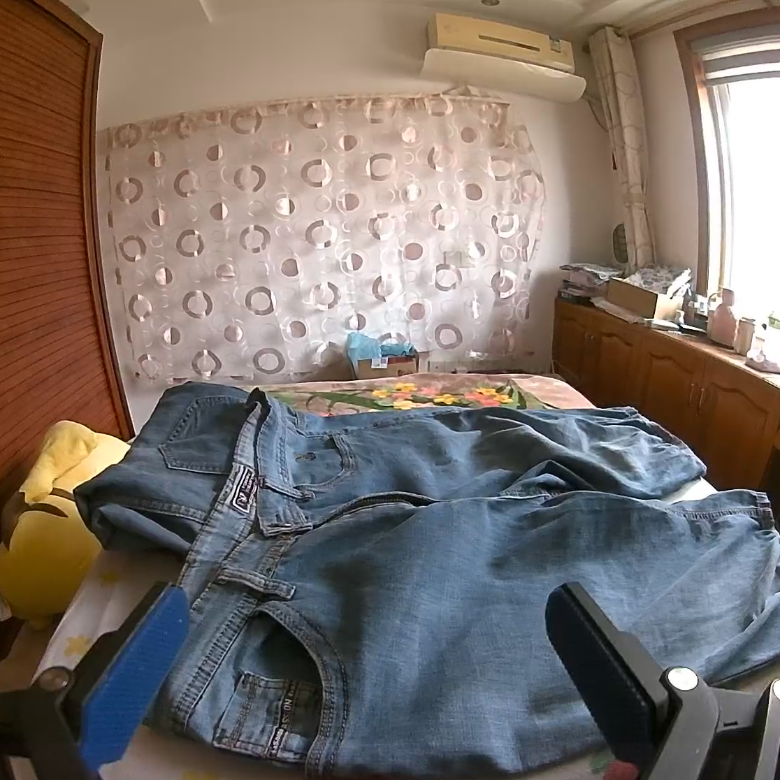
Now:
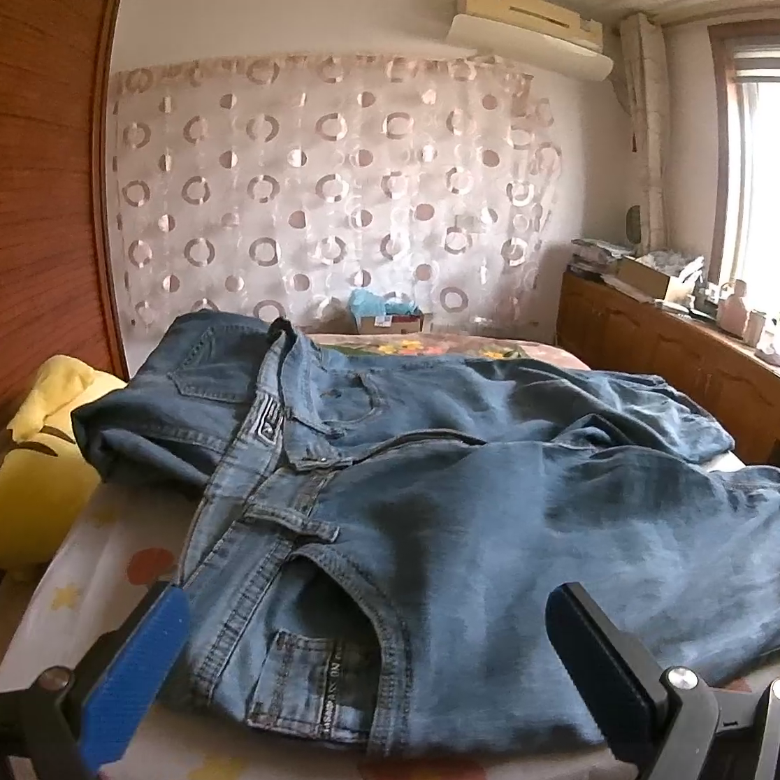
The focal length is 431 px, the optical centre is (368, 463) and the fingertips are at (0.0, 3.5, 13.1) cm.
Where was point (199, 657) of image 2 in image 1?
[178, 693]
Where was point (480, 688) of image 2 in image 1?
[405, 722]
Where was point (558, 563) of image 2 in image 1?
[497, 610]
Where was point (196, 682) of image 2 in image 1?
[175, 712]
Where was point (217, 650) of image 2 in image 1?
[192, 688]
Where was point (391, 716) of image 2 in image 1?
[327, 742]
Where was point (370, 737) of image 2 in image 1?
[306, 758]
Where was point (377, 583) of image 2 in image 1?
[324, 633]
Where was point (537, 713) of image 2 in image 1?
[452, 744]
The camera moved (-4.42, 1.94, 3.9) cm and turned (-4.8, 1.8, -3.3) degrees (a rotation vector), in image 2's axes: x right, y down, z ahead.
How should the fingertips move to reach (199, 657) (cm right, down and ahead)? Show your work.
Match in image 1: (178, 693)
Lens distortion: too large to triangulate
Estimated depth ≈ 16.6 cm
Right of the camera ≈ -7.5 cm
Down from the camera ≈ 8.6 cm
Offset = (right, down, depth) - fingertips = (-7.5, 8.6, 16.6) - (0.0, 3.5, 13.1) = (-7.5, 5.1, 3.5) cm
Would the fingertips close on that exact spot? no
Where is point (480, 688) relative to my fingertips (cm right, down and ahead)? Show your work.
Match in image 1: (405, 722)
Lens distortion: too large to triangulate
Estimated depth ≈ 16.7 cm
Right of the camera ≈ 5.0 cm
Down from the camera ≈ 10.0 cm
Offset = (right, down, depth) - fingertips = (5.0, 10.0, 16.7) - (0.0, 3.5, 13.1) = (5.0, 6.5, 3.6) cm
Would the fingertips close on that exact spot? no
